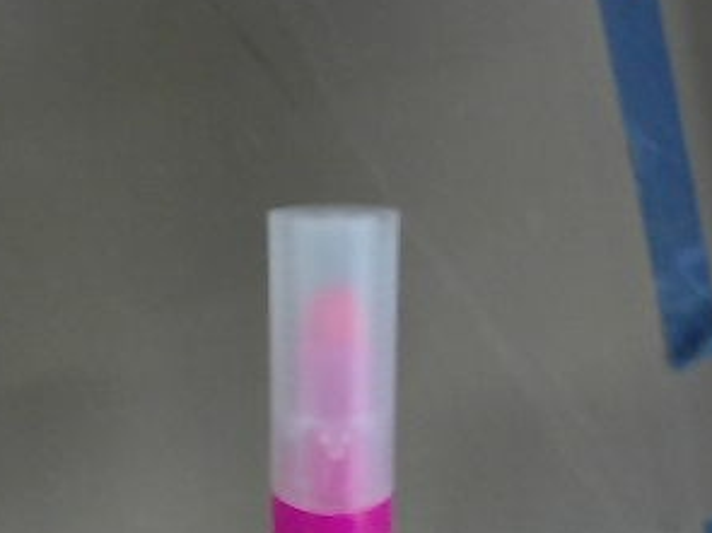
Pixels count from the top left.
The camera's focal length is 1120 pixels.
What distance is the pale translucent cap from the camera at in millimeters? 138
I'm about to grab the pale translucent cap. How wide is it in millimeters? 16
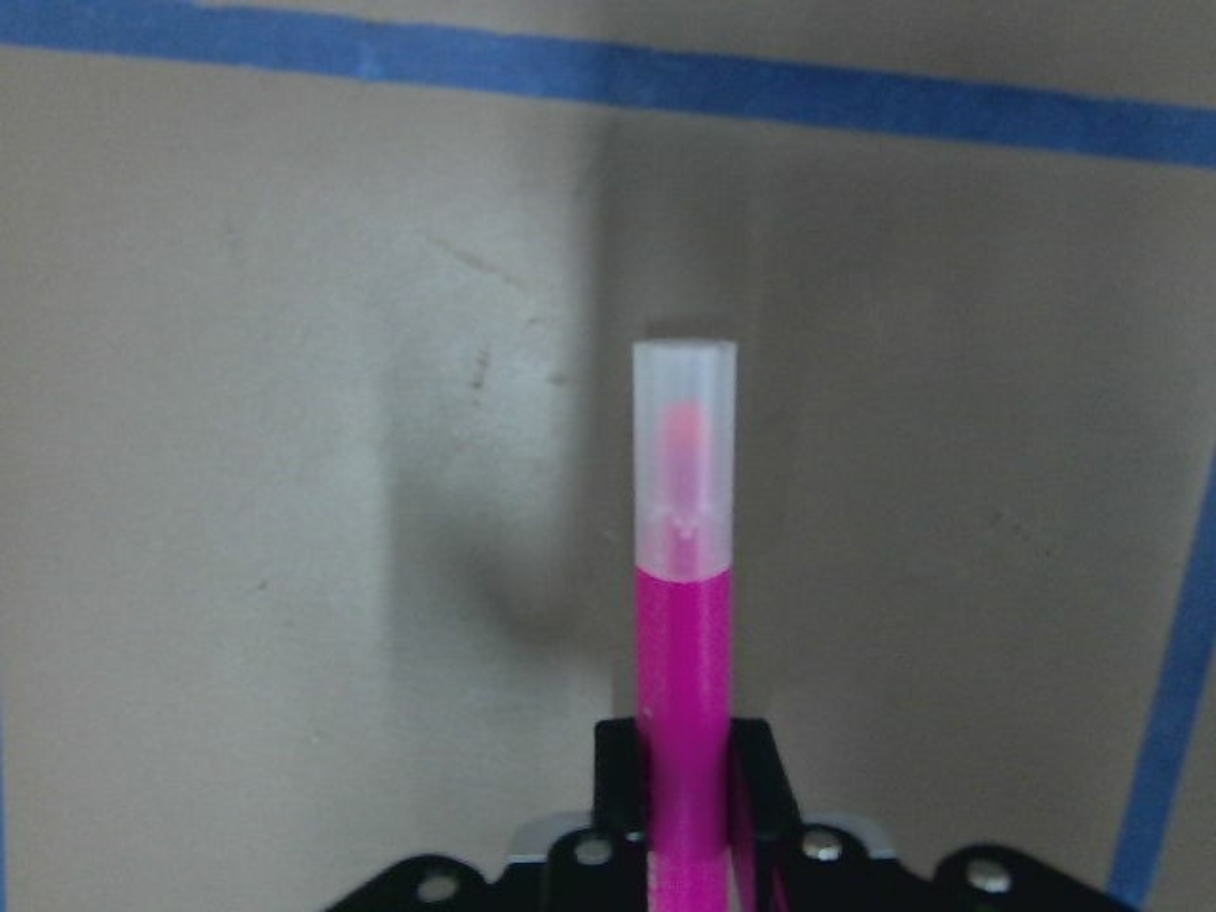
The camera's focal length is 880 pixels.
What distance is the pale translucent cap from the camera at in millimeters? 137
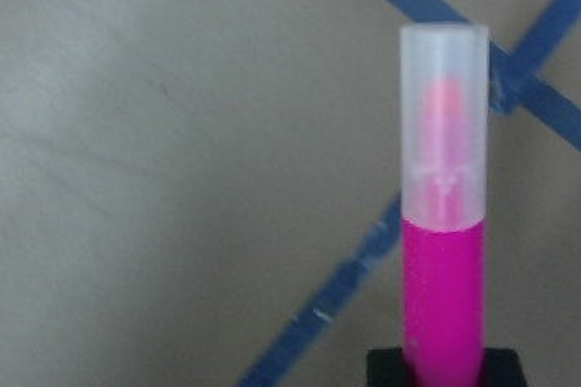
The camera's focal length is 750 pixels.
What distance is the pale translucent cap from the camera at in millimeters? 134
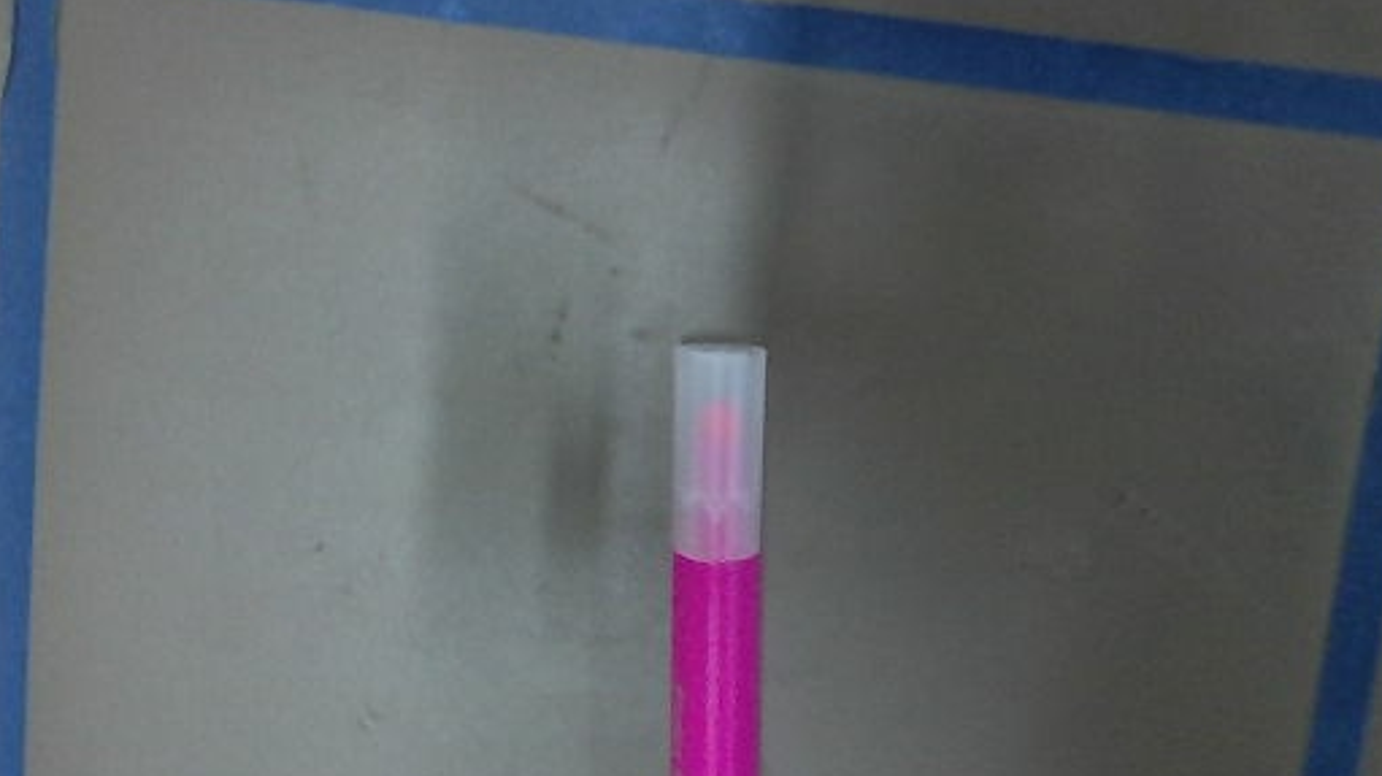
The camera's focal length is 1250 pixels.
What distance is the pale translucent cap from the camera at in millimeters? 195
